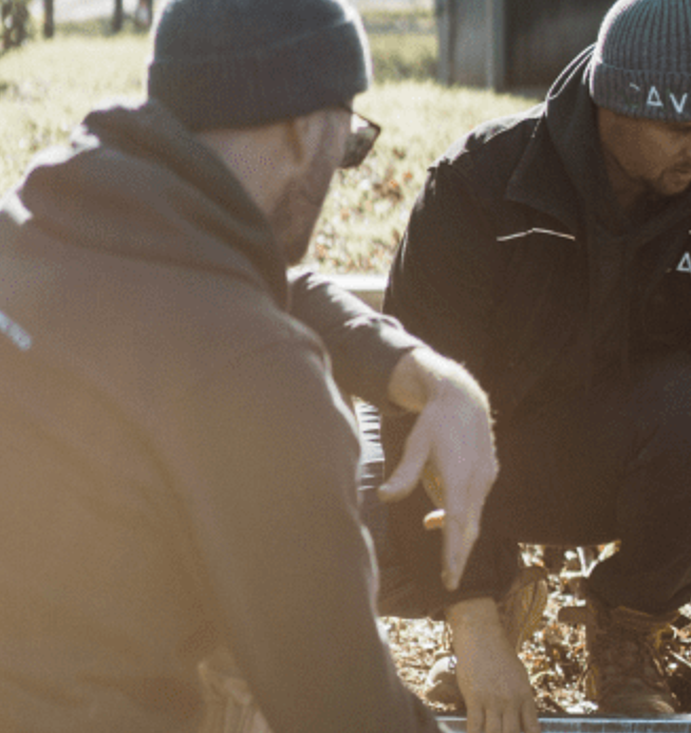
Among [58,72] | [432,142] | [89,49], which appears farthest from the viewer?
[89,49]

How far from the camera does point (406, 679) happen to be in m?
3.99

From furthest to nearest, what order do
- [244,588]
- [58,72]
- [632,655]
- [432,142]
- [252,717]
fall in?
[58,72] > [432,142] > [632,655] > [252,717] > [244,588]

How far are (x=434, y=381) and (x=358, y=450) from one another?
1.78 ft

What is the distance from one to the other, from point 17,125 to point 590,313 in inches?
317

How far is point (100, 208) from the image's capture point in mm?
2056

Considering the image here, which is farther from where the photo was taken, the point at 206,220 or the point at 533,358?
the point at 533,358

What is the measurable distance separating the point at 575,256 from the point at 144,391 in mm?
1716

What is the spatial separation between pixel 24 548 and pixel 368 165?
835 cm

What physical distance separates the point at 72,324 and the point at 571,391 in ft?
6.04

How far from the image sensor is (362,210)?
9041mm

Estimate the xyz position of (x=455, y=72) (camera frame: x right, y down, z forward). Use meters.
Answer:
(1.18, -3.13, 18.14)

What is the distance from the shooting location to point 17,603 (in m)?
2.03

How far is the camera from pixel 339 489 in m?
2.00

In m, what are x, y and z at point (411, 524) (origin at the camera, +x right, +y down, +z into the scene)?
(0.14, 0.33, 3.51)

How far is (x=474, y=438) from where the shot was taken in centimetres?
247

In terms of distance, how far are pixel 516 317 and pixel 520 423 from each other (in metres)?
0.25

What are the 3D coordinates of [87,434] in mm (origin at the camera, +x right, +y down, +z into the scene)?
(-302, 80, 1993)

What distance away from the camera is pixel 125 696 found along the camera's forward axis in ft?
7.05

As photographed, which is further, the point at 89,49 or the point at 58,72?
the point at 89,49

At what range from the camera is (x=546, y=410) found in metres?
3.65

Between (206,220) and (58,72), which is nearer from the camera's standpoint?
(206,220)

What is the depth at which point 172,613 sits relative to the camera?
2140mm
